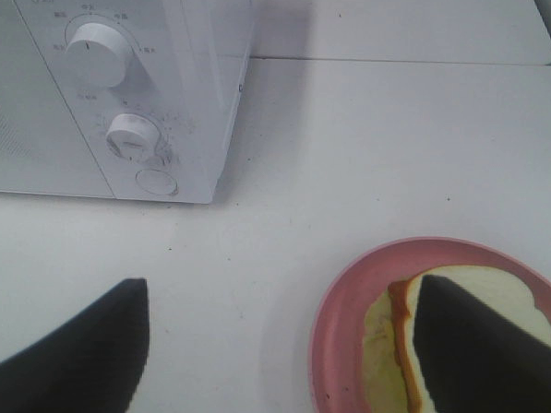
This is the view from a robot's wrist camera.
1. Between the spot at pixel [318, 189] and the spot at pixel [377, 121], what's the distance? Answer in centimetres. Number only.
11.9
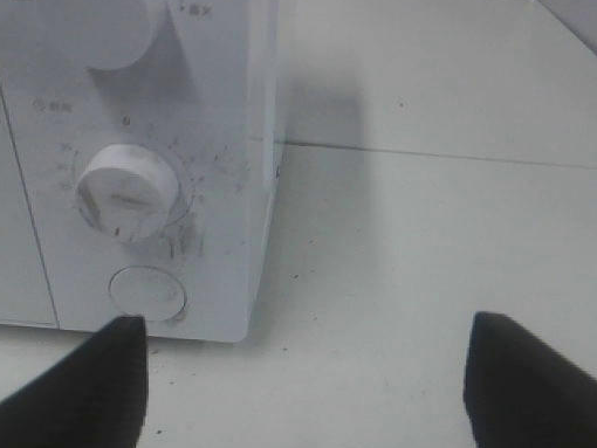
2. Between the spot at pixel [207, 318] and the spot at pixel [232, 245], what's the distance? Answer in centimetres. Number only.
4.8
